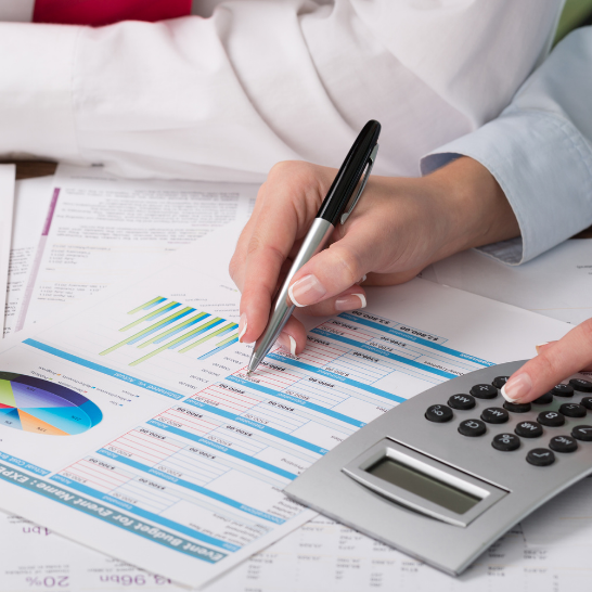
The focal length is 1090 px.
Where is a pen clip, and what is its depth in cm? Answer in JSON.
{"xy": [361, 183], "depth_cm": 55.0}
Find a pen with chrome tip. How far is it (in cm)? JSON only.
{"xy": [322, 230], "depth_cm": 52.9}
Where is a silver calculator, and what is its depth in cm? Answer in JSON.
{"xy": [467, 462], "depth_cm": 44.2}
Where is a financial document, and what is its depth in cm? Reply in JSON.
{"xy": [178, 411], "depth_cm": 48.7}
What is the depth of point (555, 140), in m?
0.621
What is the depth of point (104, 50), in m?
0.659
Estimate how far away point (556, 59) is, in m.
0.662
